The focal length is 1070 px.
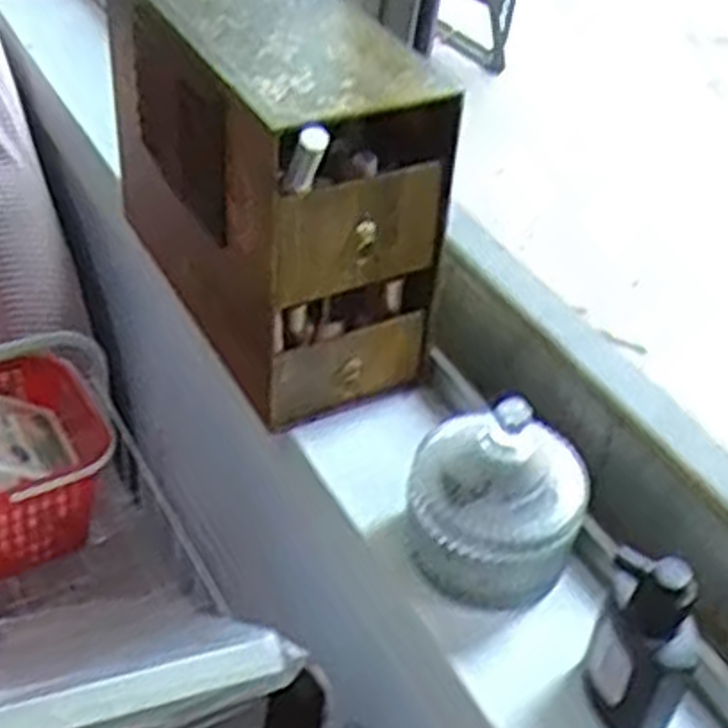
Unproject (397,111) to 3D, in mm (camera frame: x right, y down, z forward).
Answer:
(19, -148, 619)

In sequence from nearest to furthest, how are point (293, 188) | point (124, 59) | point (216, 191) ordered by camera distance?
point (293, 188) < point (216, 191) < point (124, 59)

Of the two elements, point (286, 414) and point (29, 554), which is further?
point (29, 554)

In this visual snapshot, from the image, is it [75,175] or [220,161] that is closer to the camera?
[220,161]

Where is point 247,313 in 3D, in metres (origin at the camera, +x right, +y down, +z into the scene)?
(-0.076, -0.033, 0.691)

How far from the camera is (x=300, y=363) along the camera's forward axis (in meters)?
0.712

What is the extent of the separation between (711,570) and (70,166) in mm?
604

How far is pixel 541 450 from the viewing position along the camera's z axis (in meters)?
0.604

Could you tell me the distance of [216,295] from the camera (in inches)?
29.54

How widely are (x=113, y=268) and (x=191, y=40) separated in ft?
1.027

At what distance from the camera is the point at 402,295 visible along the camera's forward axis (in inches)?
28.47

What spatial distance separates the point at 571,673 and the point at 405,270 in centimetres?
26.7

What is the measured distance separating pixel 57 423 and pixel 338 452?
26.0 cm

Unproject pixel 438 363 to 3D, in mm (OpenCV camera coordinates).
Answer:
(53, -1, 768)

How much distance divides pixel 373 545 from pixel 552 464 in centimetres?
13.0

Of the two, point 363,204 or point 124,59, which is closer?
point 363,204

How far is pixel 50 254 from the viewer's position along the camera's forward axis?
0.967 metres

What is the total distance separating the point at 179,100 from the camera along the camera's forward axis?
0.679m

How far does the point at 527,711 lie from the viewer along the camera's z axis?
58.2 centimetres

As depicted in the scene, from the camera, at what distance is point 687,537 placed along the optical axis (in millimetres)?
625

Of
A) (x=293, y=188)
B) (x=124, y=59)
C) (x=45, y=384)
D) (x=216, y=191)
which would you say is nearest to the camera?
(x=293, y=188)

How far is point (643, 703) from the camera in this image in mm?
550

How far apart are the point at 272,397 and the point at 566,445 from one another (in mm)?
197
